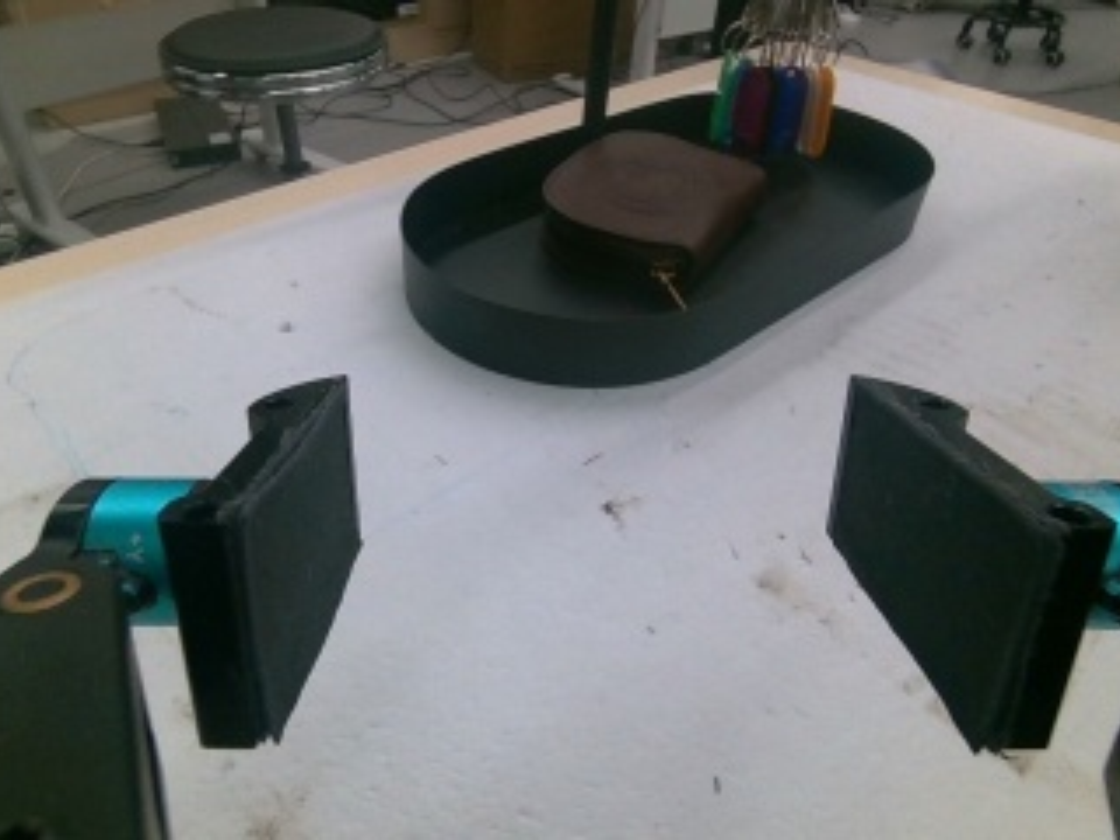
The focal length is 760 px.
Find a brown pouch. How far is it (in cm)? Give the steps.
Location: (656, 197)
Edges: (549, 180), (731, 241)
Span in pixels = √((731 - 549)² + (241 - 180)²) = 192 px
Real span ≈ 8.6 cm
Depth = focal length · real span / span in pixels = 760 · 8.6 / 192 = 34.0 cm
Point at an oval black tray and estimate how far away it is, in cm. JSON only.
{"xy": [551, 327], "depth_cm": 26.3}
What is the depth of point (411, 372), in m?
0.28
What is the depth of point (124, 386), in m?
0.27
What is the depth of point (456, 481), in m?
0.24
